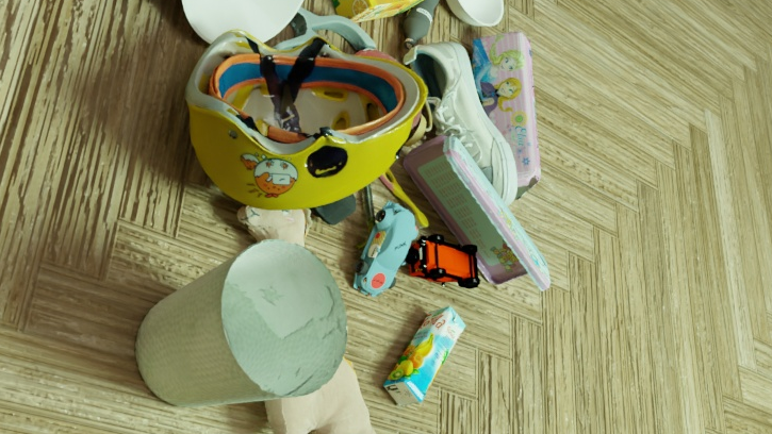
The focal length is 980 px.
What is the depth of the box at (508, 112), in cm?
136.7
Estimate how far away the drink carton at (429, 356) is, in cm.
110.7
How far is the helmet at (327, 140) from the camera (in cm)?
99.9
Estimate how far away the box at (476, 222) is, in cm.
119.5
